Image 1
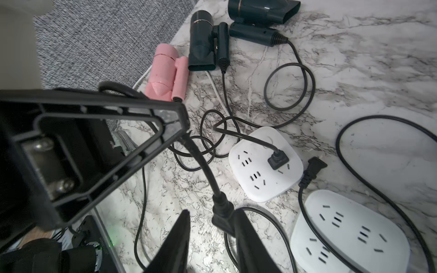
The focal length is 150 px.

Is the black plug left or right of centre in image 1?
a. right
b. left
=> a
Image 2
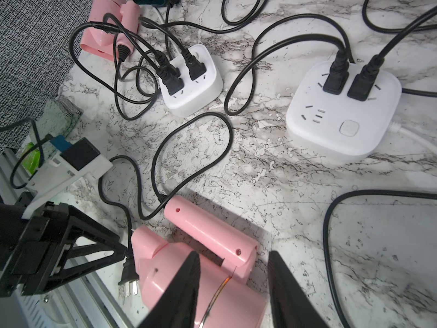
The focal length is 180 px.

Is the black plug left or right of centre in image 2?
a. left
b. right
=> b
